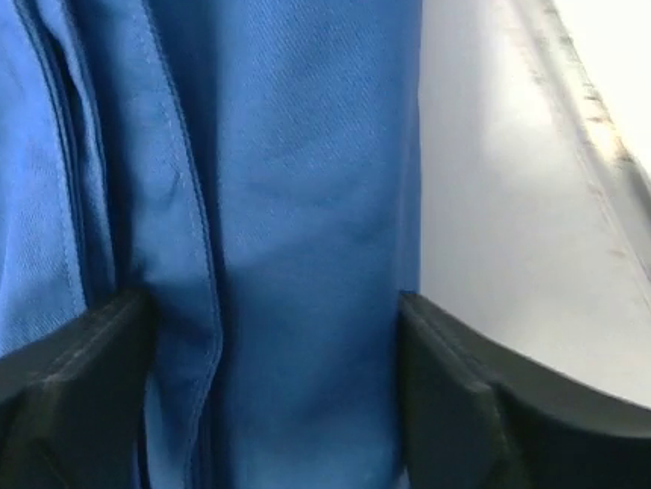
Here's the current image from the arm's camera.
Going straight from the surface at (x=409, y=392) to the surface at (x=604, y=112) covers 0.086 m.
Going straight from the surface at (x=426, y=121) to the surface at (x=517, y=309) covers 0.056 m.
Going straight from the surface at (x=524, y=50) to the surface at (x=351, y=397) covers 0.097 m.
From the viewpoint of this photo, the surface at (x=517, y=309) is 0.163 m away.
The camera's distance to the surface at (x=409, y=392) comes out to 0.123 m.
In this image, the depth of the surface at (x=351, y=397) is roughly 0.125 m.
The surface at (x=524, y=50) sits 0.155 m from the camera.
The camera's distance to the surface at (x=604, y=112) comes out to 0.151 m.
